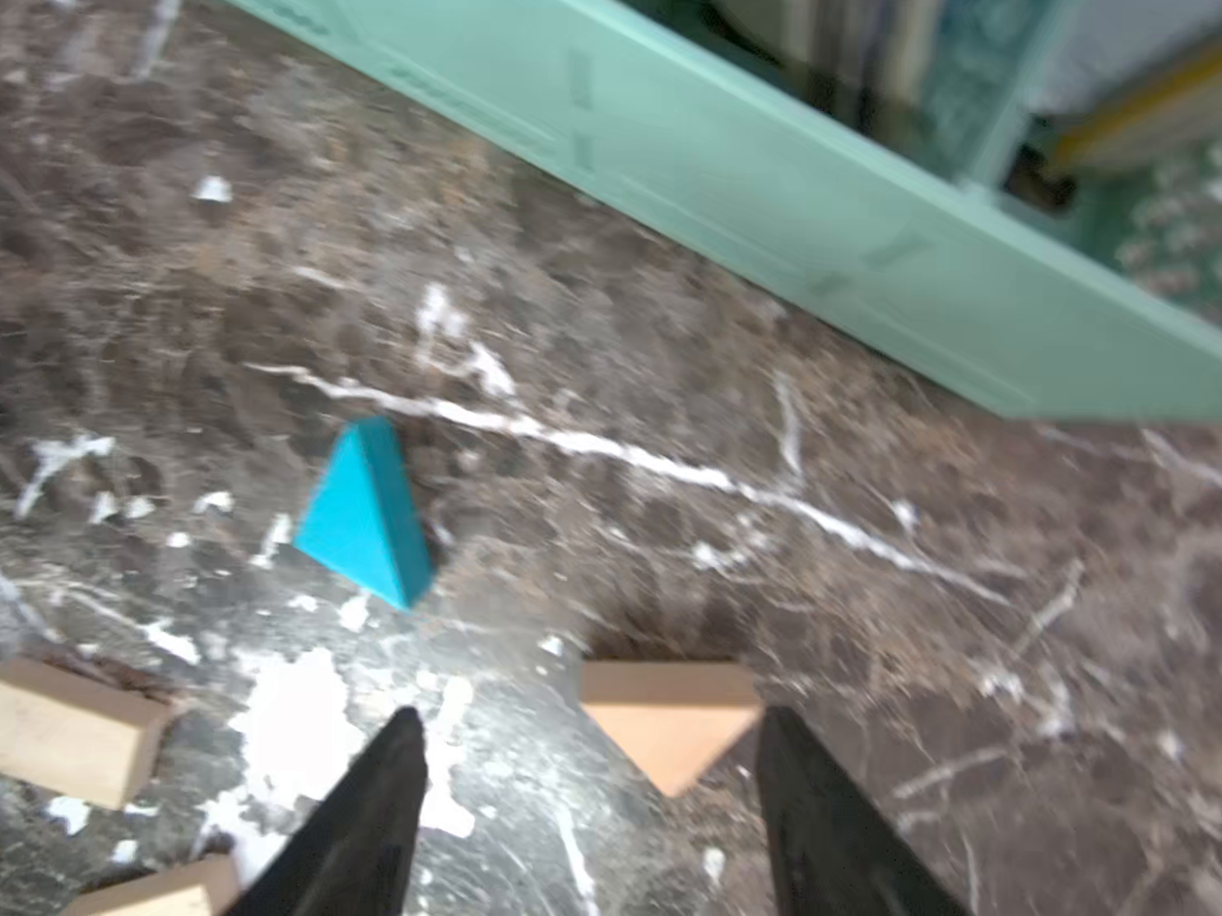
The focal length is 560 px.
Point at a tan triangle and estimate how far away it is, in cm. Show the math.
Position in the image: (674, 712)
Opposite edges: (617, 745), (703, 662)
Size in pixels = √((703 − 617)² + (745 − 662)²) = 120 px
Actual size ≈ 3.9 cm
Depth = focal length × actual size ÷ size in pixels = 560 × 3.9 ÷ 120 = 18.2 cm
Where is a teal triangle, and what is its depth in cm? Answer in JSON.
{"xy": [361, 533], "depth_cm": 16.7}
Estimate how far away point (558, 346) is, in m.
0.195
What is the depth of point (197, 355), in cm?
19.6
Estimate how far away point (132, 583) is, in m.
0.201
